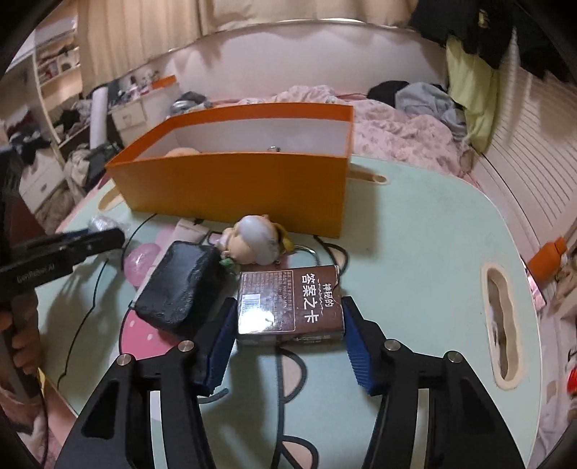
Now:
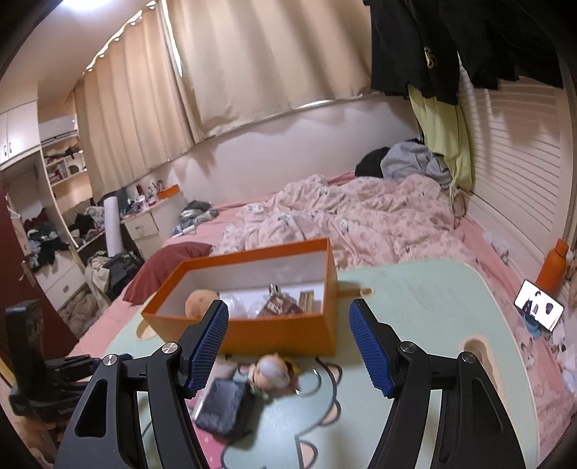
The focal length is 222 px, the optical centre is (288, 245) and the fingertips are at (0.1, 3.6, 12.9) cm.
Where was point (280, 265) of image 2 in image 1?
[286, 128]
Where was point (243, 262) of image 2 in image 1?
[241, 119]
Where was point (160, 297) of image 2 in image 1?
[134, 151]
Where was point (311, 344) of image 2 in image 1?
[315, 205]
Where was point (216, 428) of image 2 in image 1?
[162, 315]
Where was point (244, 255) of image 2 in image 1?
[243, 110]
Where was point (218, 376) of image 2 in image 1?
[180, 240]
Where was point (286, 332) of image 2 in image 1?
[284, 184]
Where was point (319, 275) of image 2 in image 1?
[334, 144]
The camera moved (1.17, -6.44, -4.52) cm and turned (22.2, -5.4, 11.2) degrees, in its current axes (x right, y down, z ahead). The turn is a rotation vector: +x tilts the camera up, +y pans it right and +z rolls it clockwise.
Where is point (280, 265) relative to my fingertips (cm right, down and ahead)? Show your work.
Match in image 1: (286, 128)
Lens distortion: too large to triangulate
Estimated depth ≈ 30.3 cm
Right of the camera = (x − centre x) × depth ÷ focal length = (280 − 288) × 30.3 ÷ 222 = -1.1 cm
Down from the camera = (y − centre y) × depth ÷ focal length = (265 − 245) × 30.3 ÷ 222 = 2.7 cm
Offset = (right, down, depth) − fingertips = (-1.1, 2.7, 30.3) − (0.1, 3.6, 12.9) = (-1.2, -0.9, 17.4) cm
Between the fingers? no
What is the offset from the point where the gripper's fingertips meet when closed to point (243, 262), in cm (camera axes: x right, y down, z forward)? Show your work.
Match in image 1: (241, 119)
Lens distortion: too large to triangulate
Estimated depth ≈ 31.4 cm
Right of the camera = (x − centre x) × depth ÷ focal length = (243 − 288) × 31.4 ÷ 222 = -6.4 cm
Down from the camera = (y − centre y) × depth ÷ focal length = (262 − 245) × 31.4 ÷ 222 = 2.4 cm
Offset = (right, down, depth) − fingertips = (-6.4, 2.4, 31.4) − (0.1, 3.6, 12.9) = (-6.5, -1.2, 18.5) cm
Between the fingers? no
